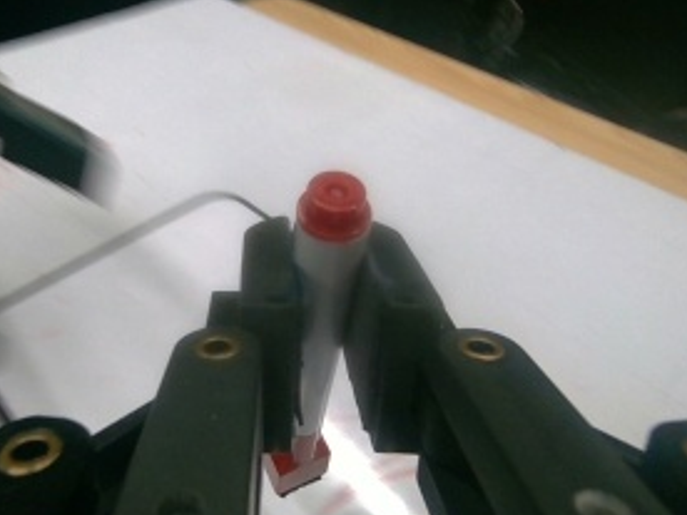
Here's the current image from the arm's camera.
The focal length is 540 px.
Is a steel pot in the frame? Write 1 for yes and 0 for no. 0
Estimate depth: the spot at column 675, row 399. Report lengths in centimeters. Roughly 24.6 centimeters.
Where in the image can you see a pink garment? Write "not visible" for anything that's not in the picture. not visible
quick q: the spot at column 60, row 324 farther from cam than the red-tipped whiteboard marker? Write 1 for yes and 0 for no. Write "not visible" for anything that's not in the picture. 1
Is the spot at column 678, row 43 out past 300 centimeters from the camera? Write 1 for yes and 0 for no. 0
